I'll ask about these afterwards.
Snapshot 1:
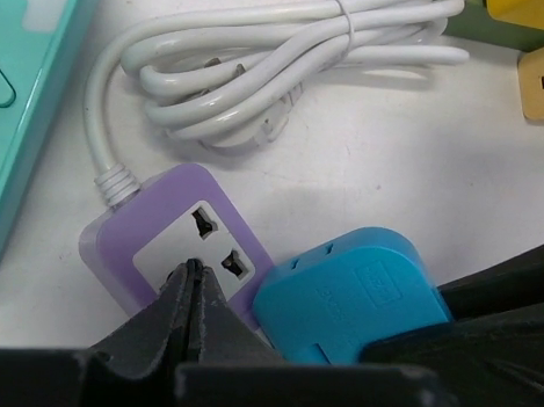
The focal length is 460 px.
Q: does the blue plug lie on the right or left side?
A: right
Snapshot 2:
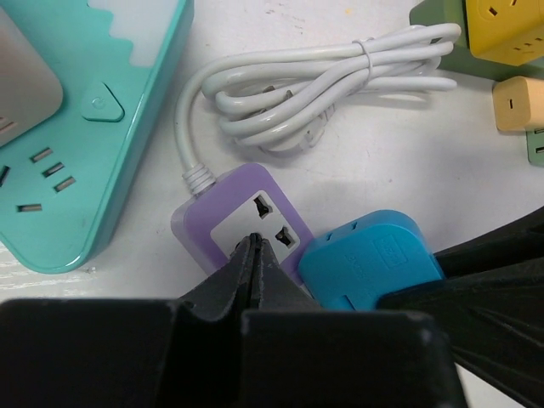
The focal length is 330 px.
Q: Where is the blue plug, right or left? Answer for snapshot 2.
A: right
